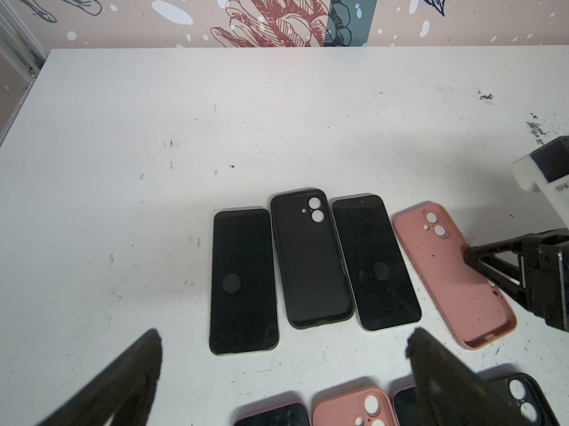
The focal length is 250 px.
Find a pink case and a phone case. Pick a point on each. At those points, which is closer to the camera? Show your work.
Pink case: pixel (338, 411), depth ≈ 23.5 cm
Phone case: pixel (475, 310), depth ≈ 28.4 cm
Depths: 23.5 < 28.4
Closer: pink case
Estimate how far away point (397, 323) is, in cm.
27.3
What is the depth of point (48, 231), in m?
0.302
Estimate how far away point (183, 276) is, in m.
0.287
